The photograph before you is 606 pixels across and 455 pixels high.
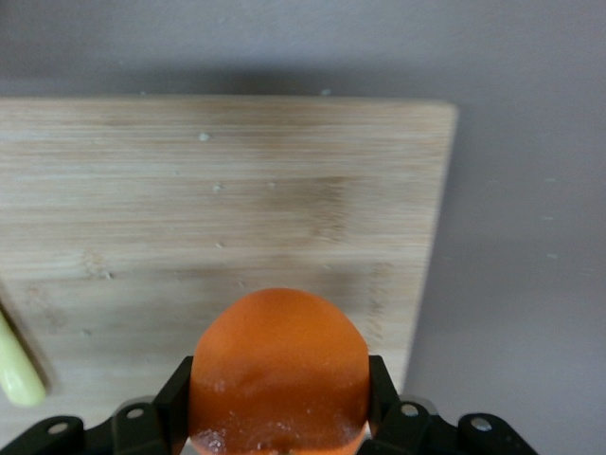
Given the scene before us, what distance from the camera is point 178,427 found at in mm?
125

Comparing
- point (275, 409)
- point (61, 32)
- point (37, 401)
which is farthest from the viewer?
point (37, 401)

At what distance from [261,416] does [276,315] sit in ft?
0.114

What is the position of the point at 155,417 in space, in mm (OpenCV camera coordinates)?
(-45, 55, 109)

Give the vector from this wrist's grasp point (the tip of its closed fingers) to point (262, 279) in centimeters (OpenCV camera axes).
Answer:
(-1.3, -3.6, 3.7)

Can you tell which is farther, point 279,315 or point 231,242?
point 231,242

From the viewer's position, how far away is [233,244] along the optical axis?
19.0cm

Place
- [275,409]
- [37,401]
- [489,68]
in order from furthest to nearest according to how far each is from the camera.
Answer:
1. [37,401]
2. [489,68]
3. [275,409]

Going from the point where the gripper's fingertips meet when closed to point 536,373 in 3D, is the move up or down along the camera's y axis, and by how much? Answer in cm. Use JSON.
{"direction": "down", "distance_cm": 4.7}

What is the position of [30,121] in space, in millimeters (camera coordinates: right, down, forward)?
(-117, -47, 155)

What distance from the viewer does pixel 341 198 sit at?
0.182m

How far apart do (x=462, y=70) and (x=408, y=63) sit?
0.088 feet

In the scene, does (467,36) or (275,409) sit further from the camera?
(467,36)

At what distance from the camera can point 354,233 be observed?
192mm

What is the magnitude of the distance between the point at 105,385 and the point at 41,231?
111mm

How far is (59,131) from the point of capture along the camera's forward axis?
0.158 meters

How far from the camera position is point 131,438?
0.317ft

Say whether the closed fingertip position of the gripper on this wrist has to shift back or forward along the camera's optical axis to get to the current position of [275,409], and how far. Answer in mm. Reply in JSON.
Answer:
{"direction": "back", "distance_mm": 46}

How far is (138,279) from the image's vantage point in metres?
0.196

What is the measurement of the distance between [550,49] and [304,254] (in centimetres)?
15.3

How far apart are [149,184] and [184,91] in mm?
46

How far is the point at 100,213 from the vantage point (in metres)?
0.176

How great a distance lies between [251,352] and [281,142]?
0.092 metres

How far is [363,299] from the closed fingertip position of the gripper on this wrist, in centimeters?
6.9

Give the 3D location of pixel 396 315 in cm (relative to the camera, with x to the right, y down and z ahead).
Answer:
(5.4, 5.0, 22.1)

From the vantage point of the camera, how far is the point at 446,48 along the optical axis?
0.548ft
